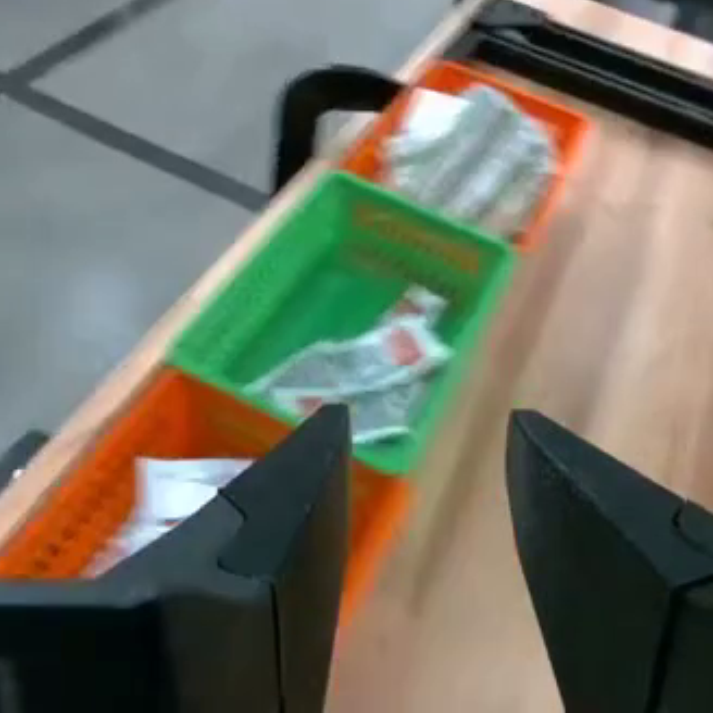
Operator: What move do the gripper fingers need, in their own frame, to reach the orange basket at (448, 79) in centimeters?
Robot: 3.6 cm to the right; 5.1 cm up; 40.3 cm forward
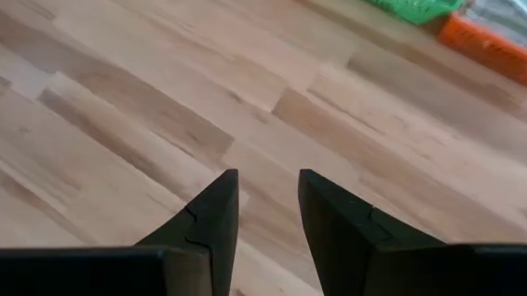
Operator: What move do the gripper fingers need, in their own frame, to reach the orange basket at (471, 39) in centimeters?
Robot: 22.2 cm to the right; 3.4 cm up; 22.3 cm forward
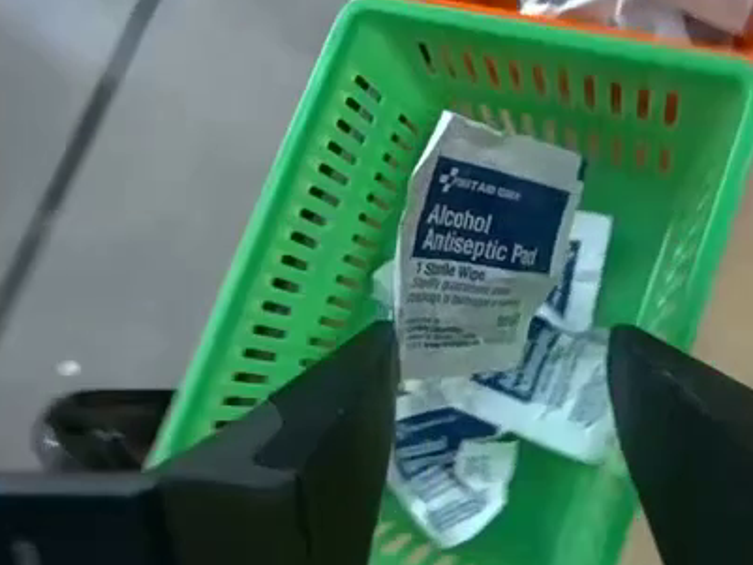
Operator: What move do the gripper fingers need, in their own frame, to reach the small white packet at (449, 462) in centimeters?
Robot: 1.3 cm to the left; 5.6 cm down; 4.2 cm forward
